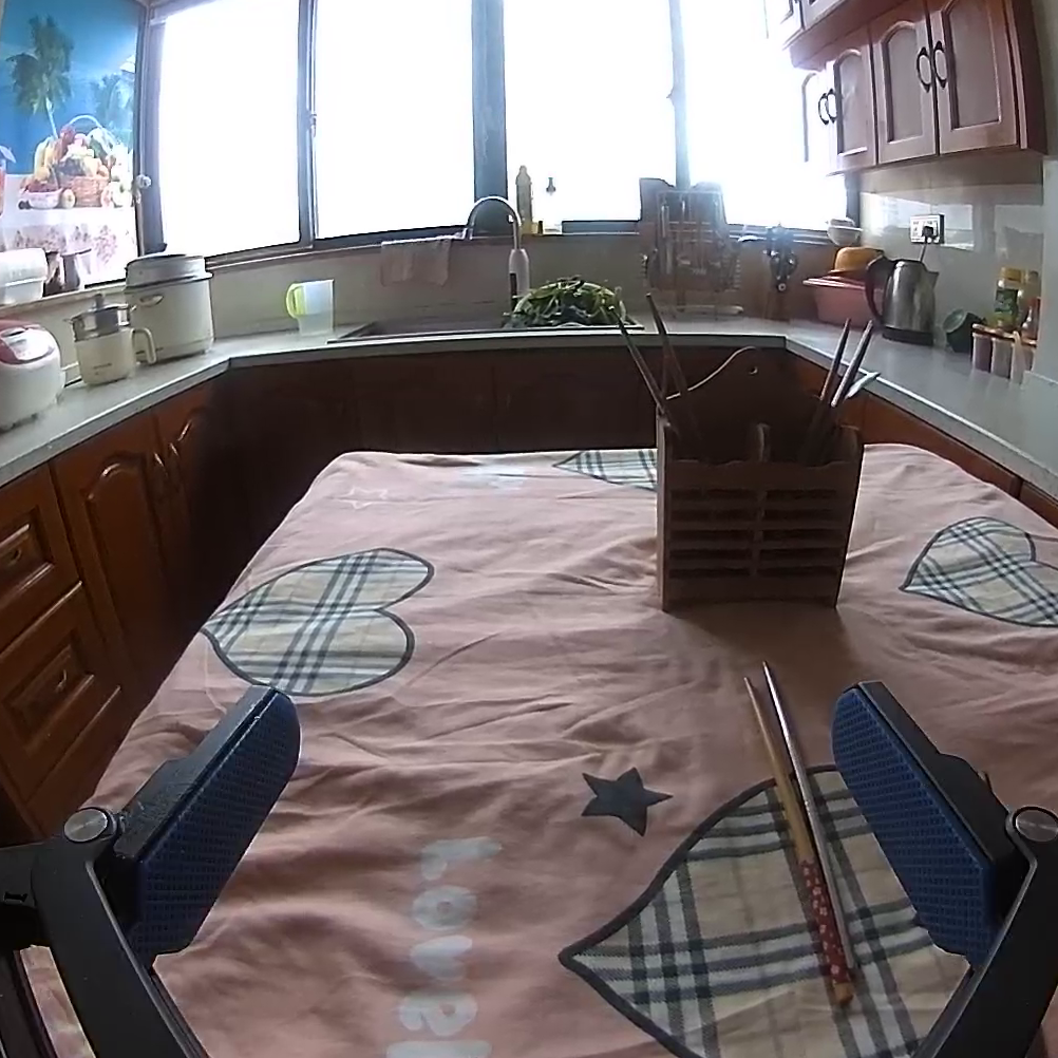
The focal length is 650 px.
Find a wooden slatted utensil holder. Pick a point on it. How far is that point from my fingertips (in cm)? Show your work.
Where the fingertips would meet: at (557, 670), depth ≈ 13.1 cm
Wooden slatted utensil holder: at (758, 509), depth ≈ 44.2 cm
Forward = object depth - fingertip depth = 44.2 - 13.1 = 31.1 cm
Right of the fingertips ≈ 14.0 cm
Down from the fingertips ≈ -2.9 cm
Distance = √(forward² + right² + down²) = √(31.1² + 14.0² + (-2.9)²) = 34.2 cm
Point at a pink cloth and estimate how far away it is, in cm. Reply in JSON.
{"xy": [484, 653], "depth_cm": 42.0}
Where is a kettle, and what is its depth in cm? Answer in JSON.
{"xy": [902, 298], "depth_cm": 147.0}
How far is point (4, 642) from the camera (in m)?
0.720
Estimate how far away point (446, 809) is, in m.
0.291
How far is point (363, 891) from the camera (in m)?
0.243
